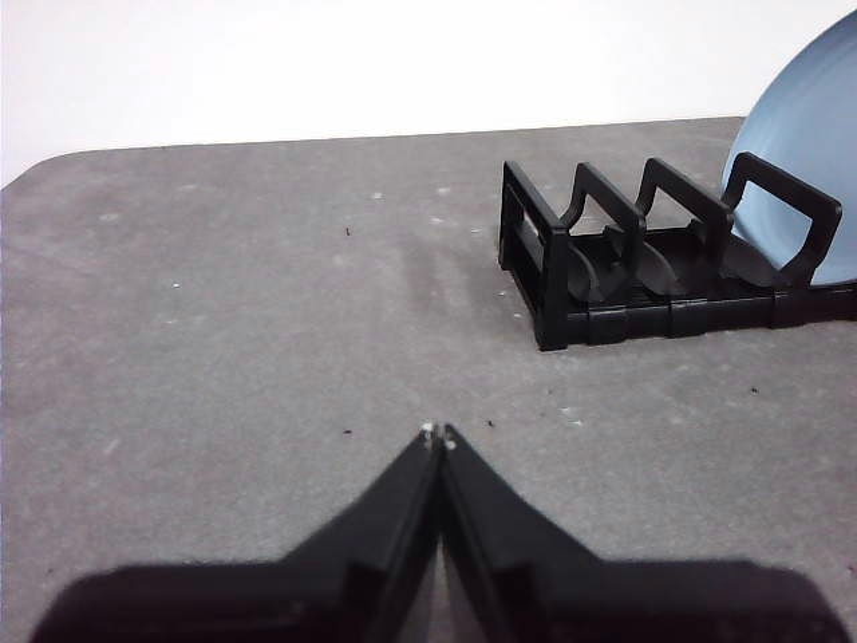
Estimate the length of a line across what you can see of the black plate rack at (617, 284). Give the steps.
True size ≈ 11.0 cm
Opposite edges: (674, 169), (680, 335)
Apparent size = sqrt((680 - 674)^2 + (335 - 169)^2) = 166 px
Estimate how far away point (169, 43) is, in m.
0.673
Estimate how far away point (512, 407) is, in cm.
32.1
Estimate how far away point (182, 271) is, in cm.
45.1
